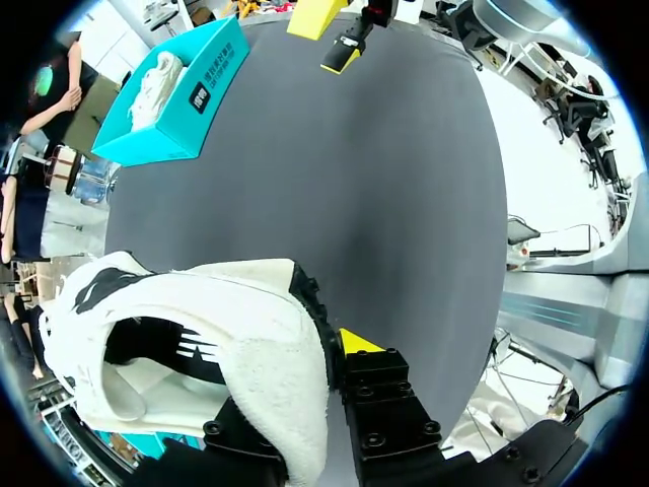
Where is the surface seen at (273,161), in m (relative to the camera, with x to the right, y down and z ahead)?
(-0.088, -0.153, 0.349)

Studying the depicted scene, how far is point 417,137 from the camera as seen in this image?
1.128 ft

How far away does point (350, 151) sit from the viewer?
0.346m

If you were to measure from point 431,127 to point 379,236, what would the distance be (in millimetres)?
261

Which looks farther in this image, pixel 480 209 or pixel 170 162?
pixel 170 162

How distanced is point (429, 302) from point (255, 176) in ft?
1.234

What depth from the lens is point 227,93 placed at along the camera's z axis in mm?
362

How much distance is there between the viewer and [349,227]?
34.0 cm

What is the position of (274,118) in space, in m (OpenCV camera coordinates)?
(-0.095, -0.254, 0.354)

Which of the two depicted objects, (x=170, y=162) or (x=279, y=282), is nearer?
(x=279, y=282)

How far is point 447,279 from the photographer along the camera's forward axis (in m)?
0.330

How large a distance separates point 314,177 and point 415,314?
11.34 inches

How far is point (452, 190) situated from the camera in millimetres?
337

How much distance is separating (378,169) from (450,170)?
14.9 cm

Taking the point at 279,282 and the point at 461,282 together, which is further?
the point at 461,282

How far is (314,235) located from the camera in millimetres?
341

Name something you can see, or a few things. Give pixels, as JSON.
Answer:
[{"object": "shoe", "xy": [204, 336]}]

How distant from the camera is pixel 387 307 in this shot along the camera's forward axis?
332mm
